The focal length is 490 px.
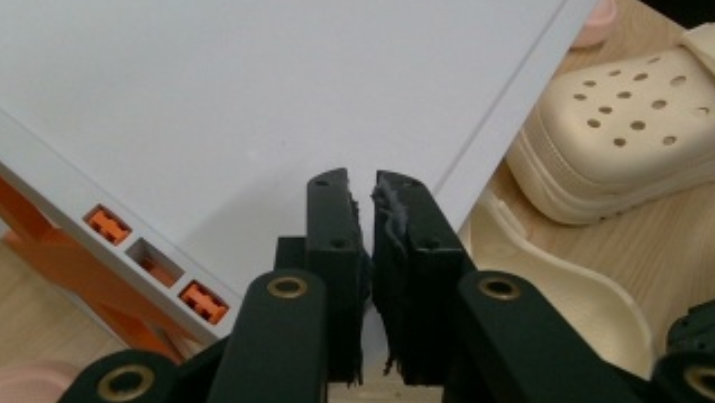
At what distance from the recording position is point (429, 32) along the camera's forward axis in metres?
0.157

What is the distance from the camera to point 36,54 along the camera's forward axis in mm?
117

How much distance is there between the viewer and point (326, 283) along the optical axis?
3.04 inches

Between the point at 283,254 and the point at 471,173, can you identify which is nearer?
the point at 283,254

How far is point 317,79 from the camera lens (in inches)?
5.37

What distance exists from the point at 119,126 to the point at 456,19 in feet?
0.362

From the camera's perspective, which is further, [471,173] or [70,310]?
[70,310]

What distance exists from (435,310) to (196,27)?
0.103 m

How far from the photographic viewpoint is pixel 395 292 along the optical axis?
0.084m

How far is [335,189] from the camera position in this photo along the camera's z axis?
9.3 cm

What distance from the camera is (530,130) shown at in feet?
1.080

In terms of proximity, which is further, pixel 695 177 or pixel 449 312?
pixel 695 177

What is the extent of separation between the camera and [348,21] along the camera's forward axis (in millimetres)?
150

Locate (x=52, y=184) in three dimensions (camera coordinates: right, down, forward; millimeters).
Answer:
(-66, -4, 99)

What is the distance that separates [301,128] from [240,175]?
22 mm

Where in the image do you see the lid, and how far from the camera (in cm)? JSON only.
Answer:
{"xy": [209, 81], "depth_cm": 12.7}

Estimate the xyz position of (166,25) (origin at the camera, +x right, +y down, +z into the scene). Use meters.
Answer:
(-0.053, -0.049, 0.132)

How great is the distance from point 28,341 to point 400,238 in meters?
0.236
